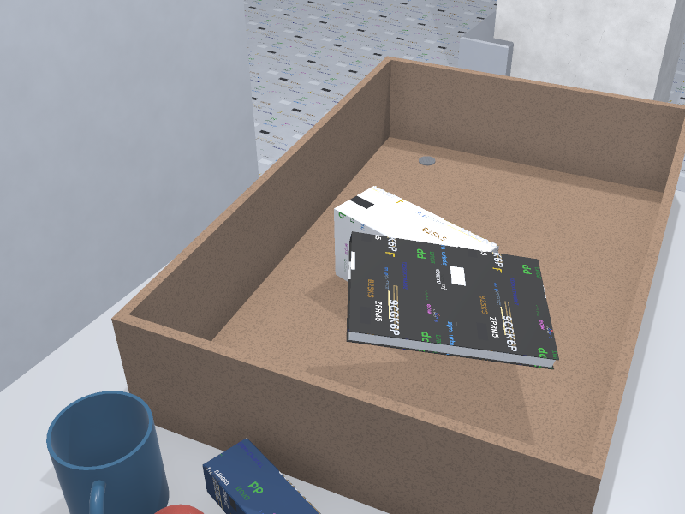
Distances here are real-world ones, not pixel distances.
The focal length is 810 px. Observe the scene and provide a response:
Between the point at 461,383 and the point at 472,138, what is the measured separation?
448mm

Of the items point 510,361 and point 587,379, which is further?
point 587,379

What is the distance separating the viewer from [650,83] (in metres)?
2.062

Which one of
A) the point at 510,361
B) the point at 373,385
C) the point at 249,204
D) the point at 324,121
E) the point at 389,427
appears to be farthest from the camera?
the point at 324,121

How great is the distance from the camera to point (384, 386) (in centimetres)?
77.0

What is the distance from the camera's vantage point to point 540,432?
2.368ft

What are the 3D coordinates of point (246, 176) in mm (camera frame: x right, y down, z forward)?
(-170, -141, 1437)

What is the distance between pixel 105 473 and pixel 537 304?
1.285ft

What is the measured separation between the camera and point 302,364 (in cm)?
79.6

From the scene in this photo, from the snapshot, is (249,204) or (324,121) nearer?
(249,204)

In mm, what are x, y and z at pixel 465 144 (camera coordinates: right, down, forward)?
(170, -156, 1123)

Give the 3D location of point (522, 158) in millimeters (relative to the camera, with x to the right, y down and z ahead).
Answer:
(243, -133, 1097)

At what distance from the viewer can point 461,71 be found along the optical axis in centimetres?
106.7

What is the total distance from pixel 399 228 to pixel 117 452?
344 mm

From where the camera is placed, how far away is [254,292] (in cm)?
88.7

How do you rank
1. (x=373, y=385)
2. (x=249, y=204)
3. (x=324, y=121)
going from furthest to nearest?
(x=324, y=121), (x=249, y=204), (x=373, y=385)

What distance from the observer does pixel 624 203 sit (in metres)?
1.020

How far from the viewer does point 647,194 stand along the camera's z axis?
1.035 metres

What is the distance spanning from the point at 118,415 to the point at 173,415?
0.205ft

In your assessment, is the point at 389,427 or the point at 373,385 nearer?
the point at 389,427

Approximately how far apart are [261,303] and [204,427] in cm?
19.5

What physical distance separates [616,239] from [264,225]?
415 millimetres

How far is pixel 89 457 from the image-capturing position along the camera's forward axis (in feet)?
2.223
